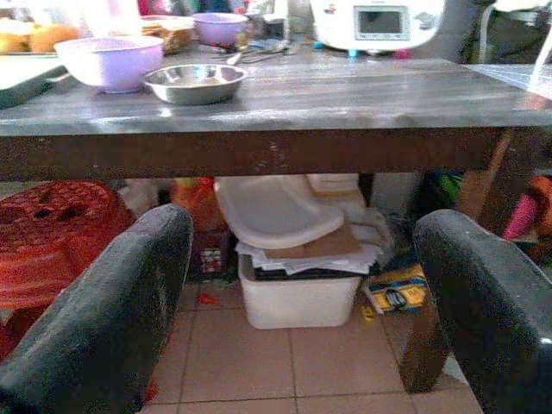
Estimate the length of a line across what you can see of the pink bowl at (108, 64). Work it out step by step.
True span ~ 12.9 cm
Opposite edges: (64, 64), (160, 64)
Span in pixels = 160 - 64 = 96 px
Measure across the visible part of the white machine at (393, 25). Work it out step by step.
True span ~ 26.8 cm
Opposite edges: (316, 25), (439, 25)
Span in pixels = 439 - 316 = 123 px
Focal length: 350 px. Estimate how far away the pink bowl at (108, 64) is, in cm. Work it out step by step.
Distance = focal length * true span / span in pixels = 350 * 12.9 / 96 = 47.0 cm
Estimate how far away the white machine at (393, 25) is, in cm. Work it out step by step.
Distance = focal length * true span / span in pixels = 350 * 26.8 / 123 = 76.3 cm
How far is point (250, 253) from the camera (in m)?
0.92
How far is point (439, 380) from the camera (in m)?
0.90
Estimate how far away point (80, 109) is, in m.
0.45
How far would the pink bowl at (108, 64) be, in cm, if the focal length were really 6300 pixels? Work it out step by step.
Distance = focal length * true span / span in pixels = 6300 * 12.9 / 96 = 846.6 cm
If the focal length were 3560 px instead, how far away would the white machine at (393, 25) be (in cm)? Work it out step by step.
Distance = focal length * true span / span in pixels = 3560 * 26.8 / 123 = 775.7 cm
